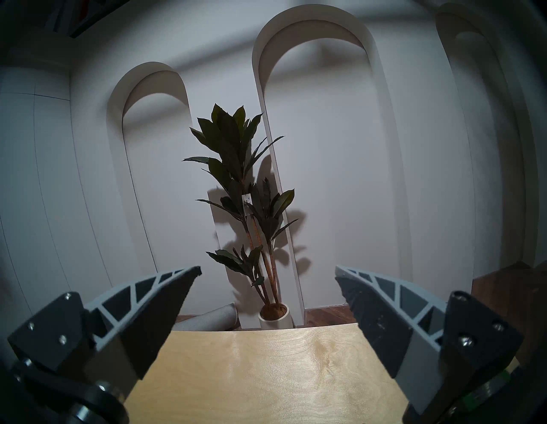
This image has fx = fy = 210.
Q: Between pixel x=405, y=117 and pixel x=247, y=352, which is further from where the shot was taken?
Options: pixel x=405, y=117 | pixel x=247, y=352
A: pixel x=405, y=117
Q: Please estimate how far pixel x=382, y=220 lies from pixel x=405, y=117.
Options: 36.1 cm | 70.8 cm
A: 70.8 cm
Q: How far is pixel x=434, y=110 from where the picture was taken?
Options: 26.1 cm | 12.7 cm | 110.8 cm | 53.8 cm
A: 110.8 cm
Q: what depth is pixel x=382, y=220 at
Options: 145.5 cm | 223.2 cm
A: 145.5 cm
